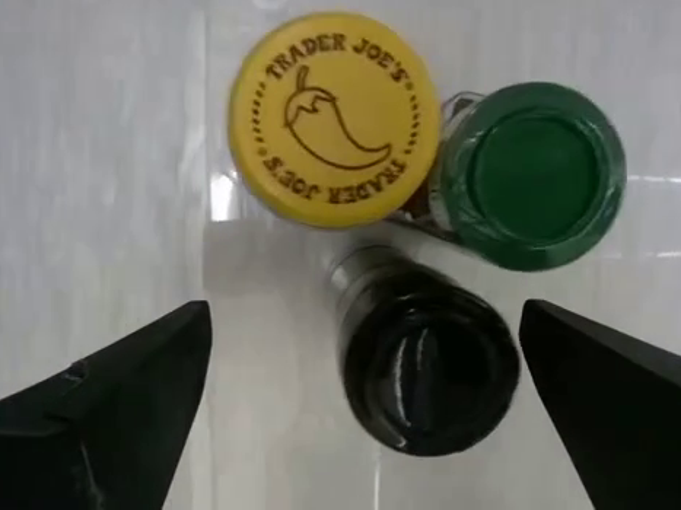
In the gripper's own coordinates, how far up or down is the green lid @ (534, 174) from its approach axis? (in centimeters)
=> Shift 3.3cm up.
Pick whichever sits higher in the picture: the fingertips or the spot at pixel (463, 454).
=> In the picture, the fingertips appear higher than the spot at pixel (463, 454).
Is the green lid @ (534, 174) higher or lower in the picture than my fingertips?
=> In the picture, the green lid @ (534, 174) appears higher than the fingertips.
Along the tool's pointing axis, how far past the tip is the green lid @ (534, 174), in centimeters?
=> 1.4cm from the fingertips.
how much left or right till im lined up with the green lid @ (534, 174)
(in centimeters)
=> I'd say 3.7cm right.
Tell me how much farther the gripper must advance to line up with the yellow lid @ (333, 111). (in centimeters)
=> I'd say 1.6cm.
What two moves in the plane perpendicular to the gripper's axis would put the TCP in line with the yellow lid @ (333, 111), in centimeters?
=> It's 1.0cm left and 4.7cm up.
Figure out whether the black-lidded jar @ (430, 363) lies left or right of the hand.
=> Should be right.
